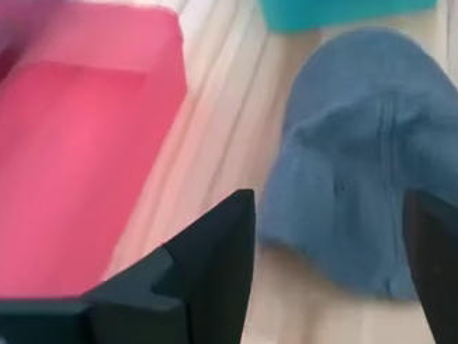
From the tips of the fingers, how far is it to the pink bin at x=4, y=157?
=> 34.1 centimeters
